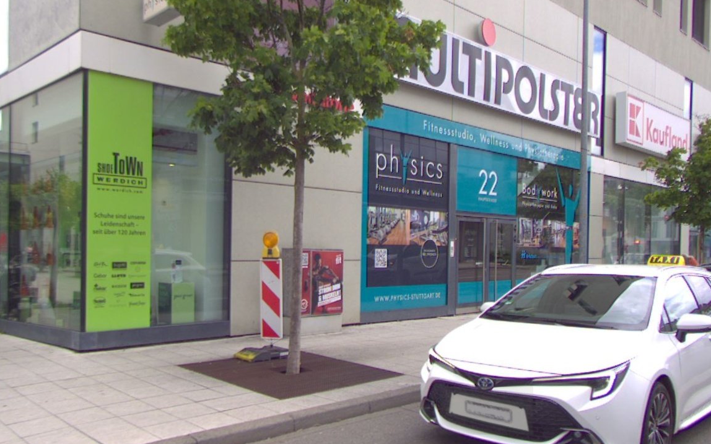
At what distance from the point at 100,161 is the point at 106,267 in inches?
54.0

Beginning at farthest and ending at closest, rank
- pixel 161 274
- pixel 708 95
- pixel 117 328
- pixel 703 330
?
1. pixel 708 95
2. pixel 161 274
3. pixel 117 328
4. pixel 703 330

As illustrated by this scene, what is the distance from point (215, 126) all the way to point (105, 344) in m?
3.29

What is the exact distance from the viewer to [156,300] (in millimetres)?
9041

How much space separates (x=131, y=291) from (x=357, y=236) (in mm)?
4601

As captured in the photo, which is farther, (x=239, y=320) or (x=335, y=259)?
(x=335, y=259)

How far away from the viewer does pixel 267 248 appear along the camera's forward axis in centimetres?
1003

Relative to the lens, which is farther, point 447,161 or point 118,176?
point 447,161

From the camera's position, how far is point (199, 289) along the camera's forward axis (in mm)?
9545

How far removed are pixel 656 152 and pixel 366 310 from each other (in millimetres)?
11957

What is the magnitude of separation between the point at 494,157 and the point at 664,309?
33.4 ft

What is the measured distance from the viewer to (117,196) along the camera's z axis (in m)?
8.14

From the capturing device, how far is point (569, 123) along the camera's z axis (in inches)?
679

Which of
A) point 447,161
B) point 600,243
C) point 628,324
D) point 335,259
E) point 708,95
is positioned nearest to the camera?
point 628,324

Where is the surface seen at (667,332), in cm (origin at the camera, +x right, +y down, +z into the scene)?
(246, 85, 515)

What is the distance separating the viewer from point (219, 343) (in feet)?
28.6

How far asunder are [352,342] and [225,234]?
2.61 meters

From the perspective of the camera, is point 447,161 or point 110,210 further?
point 447,161

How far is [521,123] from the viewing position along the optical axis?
15928 mm

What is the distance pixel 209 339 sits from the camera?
9109mm

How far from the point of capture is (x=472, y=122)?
1438 centimetres

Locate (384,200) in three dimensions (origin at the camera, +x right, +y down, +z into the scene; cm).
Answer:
(54, -40, 1222)

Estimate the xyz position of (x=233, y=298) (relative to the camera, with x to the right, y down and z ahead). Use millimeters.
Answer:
(-1934, 1155, 9493)
